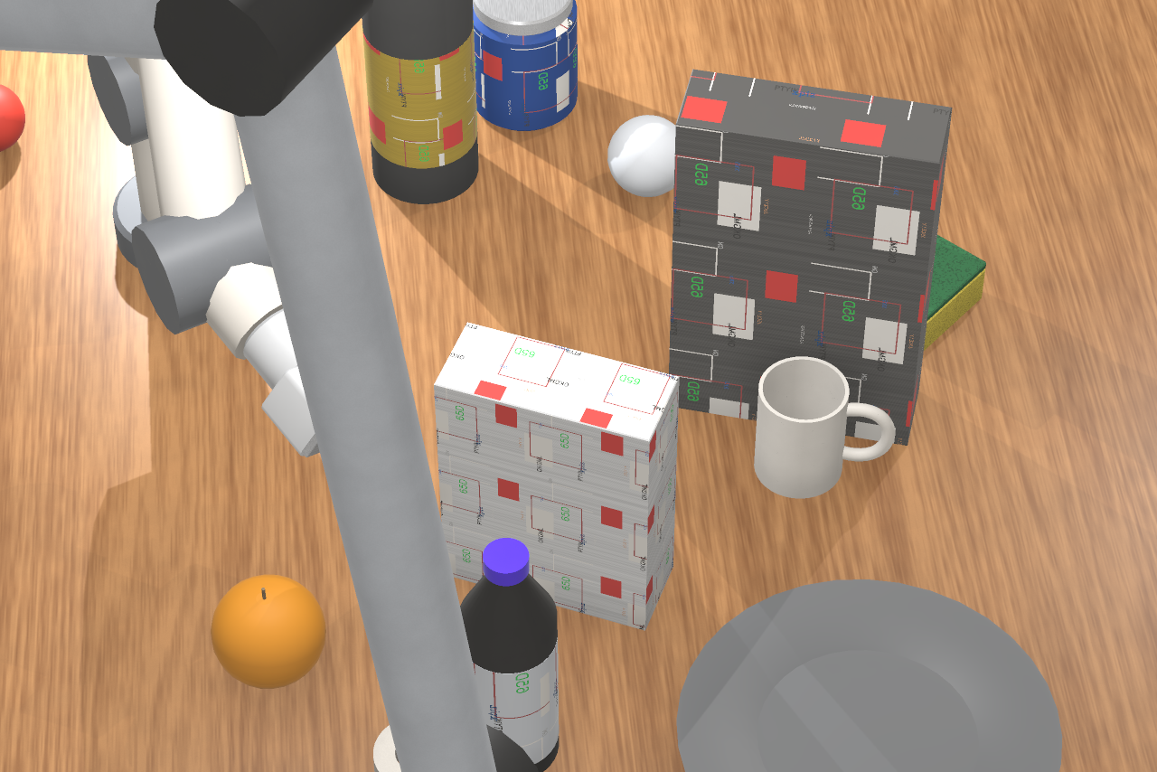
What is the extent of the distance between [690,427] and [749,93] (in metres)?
0.299

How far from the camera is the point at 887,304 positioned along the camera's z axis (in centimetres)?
217.0

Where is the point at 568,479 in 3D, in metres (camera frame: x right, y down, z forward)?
(-0.007, 0.064, 2.062)

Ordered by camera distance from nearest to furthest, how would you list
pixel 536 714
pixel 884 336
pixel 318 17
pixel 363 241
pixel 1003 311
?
pixel 318 17, pixel 363 241, pixel 536 714, pixel 884 336, pixel 1003 311

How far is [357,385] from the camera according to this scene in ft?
5.255

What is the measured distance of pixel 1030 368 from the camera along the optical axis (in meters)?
2.330

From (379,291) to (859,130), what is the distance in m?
0.603

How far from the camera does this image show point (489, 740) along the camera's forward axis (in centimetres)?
184.5

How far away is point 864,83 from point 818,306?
42.6 cm

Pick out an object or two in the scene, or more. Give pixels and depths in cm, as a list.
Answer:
- bottle (515,650): 196.0 cm
- ball (644,155): 241.4 cm

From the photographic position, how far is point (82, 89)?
2.556 meters

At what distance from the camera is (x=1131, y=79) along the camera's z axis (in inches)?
100.83

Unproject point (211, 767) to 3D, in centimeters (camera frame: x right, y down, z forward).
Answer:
(-25.4, 26.4, 207.3)

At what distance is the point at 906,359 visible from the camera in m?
2.207

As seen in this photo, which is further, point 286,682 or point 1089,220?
point 1089,220

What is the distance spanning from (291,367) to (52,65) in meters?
0.582

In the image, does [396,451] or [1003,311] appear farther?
[1003,311]

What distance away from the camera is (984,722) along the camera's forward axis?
82.29 inches
